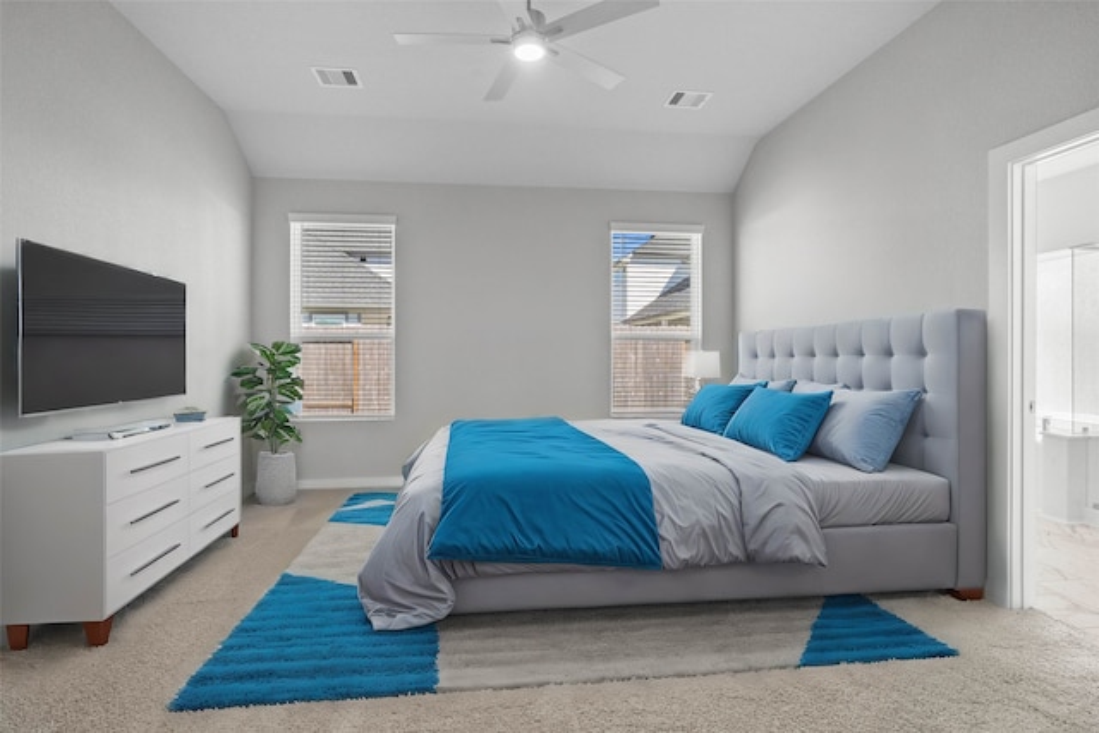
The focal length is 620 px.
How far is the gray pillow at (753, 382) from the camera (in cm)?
375.0
